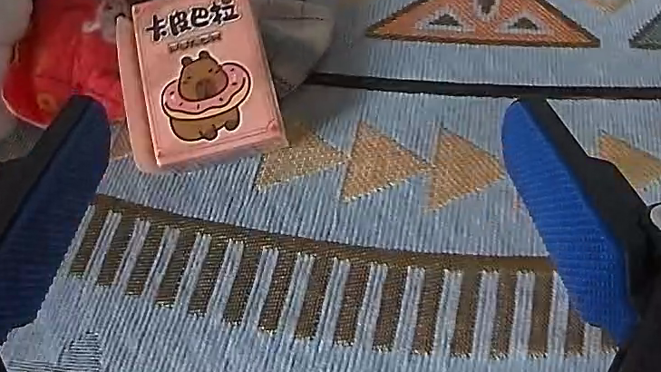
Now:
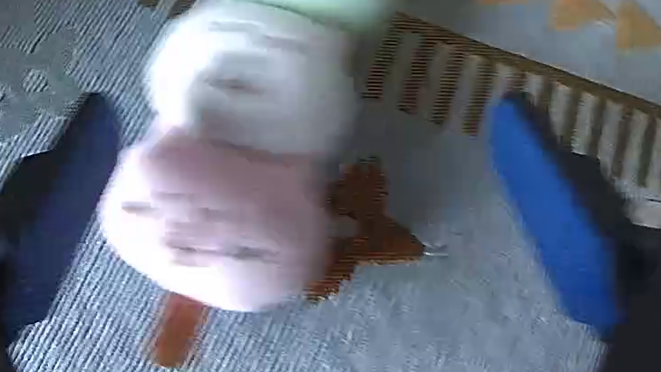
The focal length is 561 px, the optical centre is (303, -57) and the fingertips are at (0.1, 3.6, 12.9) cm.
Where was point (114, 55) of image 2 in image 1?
[143, 359]
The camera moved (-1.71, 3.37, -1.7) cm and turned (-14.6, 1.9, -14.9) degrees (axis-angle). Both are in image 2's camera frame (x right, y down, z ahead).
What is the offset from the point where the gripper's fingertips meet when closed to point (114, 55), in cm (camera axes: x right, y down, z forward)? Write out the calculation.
Same point in image 1: (143, 359)
Lens distortion: too large to triangulate
Depth by eye ≈ 16.0 cm
Right of the camera ≈ -5.7 cm
Down from the camera ≈ 3.4 cm
From the fingertips = (right, down, depth) − fingertips = (-5.7, 3.4, 16.0) − (0.1, 3.6, 12.9) = (-5.8, -0.2, 3.1) cm
Would the fingertips close on that exact spot? no
